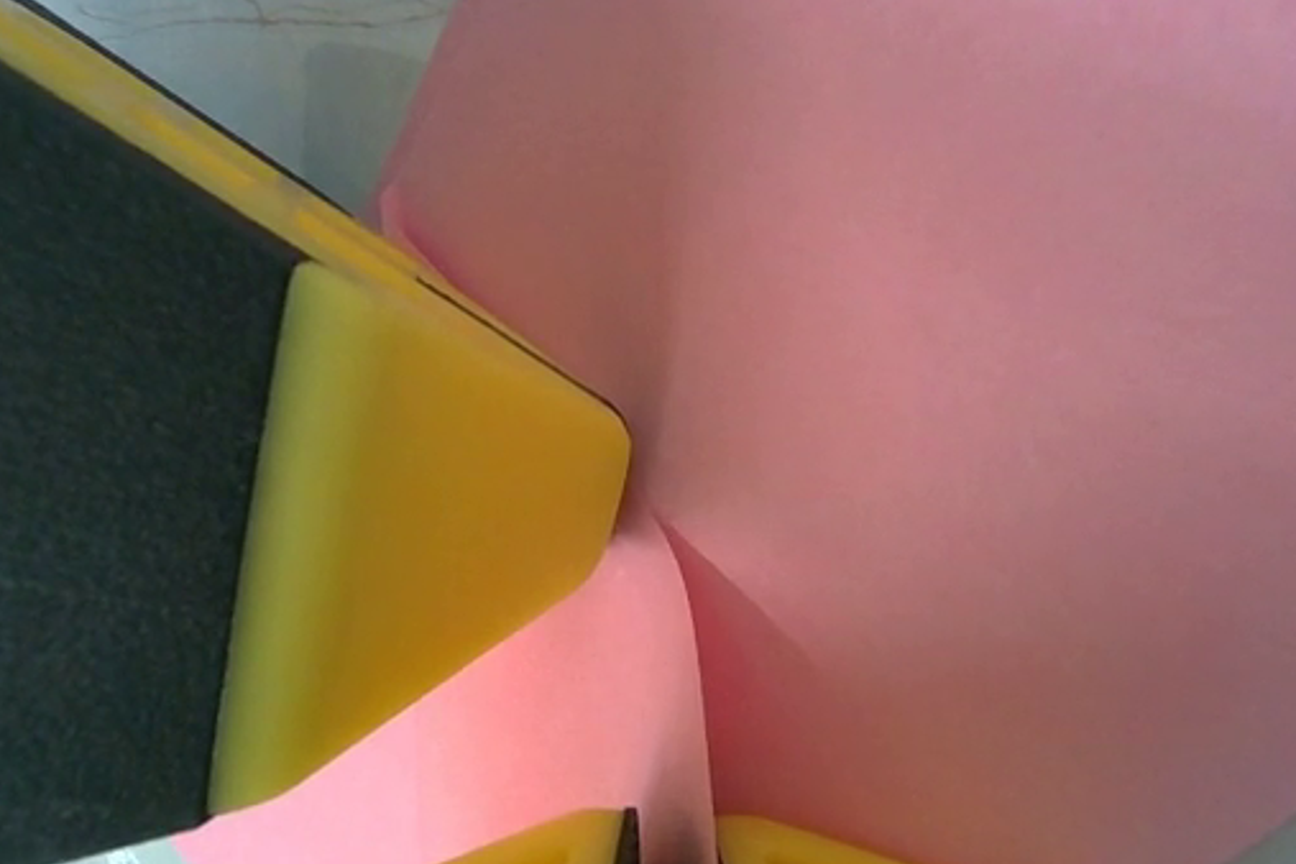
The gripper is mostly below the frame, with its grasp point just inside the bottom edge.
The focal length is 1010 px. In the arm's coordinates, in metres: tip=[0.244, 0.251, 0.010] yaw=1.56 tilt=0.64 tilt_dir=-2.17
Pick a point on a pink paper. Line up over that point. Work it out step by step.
Pink paper: at (1005, 223)
Where the gripper would land: (671, 860)
Gap right in the picture ≈ 0.028 m
Gap up in the picture ≈ 0.055 m
Picture right, in the arm's axes = (cos(yaw), sin(yaw)) = (cos(1.56), sin(1.56)) = (0.011, 1.000)
Picture up, in the arm's axes = (-sin(yaw), cos(yaw)) = (-1.000, 0.011)
Move = gap right * picture right + gap up * picture up = 0.028 * (0.011, 1.000) + 0.055 * (-1.000, 0.011) = (-0.055, 0.029) m
Target = tip + move = (0.244, 0.251) + (-0.055, 0.029) = (0.189, 0.280) m
Length of the move = sqrt((-0.055)^2 + 0.029^2) = 0.062 m
Lined up already (within 0.02 m)? 0.062 >= 0.02, so no
